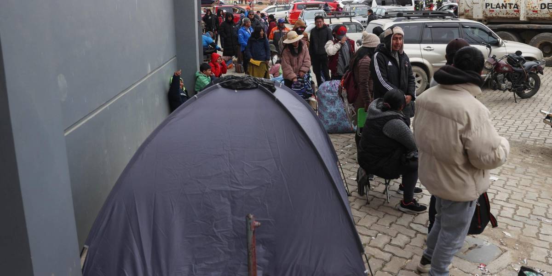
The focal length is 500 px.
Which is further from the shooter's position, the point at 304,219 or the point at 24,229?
the point at 304,219

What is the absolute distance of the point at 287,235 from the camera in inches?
152

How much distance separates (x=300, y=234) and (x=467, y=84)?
1660 millimetres

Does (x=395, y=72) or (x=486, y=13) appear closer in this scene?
(x=395, y=72)

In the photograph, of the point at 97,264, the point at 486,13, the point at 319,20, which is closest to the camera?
the point at 97,264

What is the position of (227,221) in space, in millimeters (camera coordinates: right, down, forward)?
(-378, 653, 3857)

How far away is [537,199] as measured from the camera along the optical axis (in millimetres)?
5793

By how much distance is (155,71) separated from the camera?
24.6ft

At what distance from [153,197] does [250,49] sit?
7.88 metres

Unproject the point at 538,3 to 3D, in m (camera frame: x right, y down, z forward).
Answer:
(7.83, -4.01, 14.76)

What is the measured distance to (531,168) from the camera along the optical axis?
686 centimetres

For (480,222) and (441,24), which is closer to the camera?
(480,222)

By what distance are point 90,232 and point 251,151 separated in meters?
1.40

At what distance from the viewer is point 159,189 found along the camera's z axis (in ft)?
12.9

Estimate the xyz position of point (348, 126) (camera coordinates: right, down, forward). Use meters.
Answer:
(1.22, -0.19, 8.35)

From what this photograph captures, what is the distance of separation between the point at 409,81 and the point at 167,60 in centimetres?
438

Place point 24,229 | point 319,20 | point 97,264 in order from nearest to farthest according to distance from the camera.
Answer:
point 24,229 → point 97,264 → point 319,20

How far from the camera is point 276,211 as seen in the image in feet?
12.9

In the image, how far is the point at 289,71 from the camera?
8398mm

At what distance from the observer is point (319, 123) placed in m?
5.52

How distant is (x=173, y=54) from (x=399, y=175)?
5.52 m

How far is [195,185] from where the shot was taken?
3938 mm

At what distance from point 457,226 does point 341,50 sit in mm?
6028
